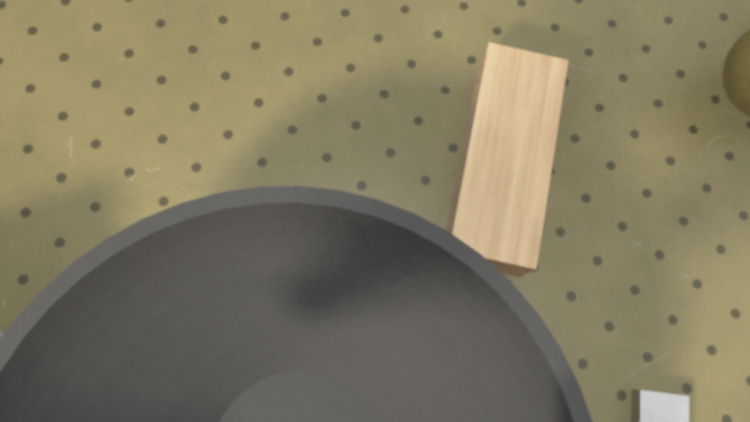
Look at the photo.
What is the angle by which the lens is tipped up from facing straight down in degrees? Roughly 14°.
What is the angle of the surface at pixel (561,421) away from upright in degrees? Roughly 15°.
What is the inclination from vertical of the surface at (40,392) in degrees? Roughly 27°.
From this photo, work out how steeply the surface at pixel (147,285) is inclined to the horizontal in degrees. Roughly 59°.
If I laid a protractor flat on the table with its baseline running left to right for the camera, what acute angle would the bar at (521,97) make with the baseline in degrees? Roughly 78°.
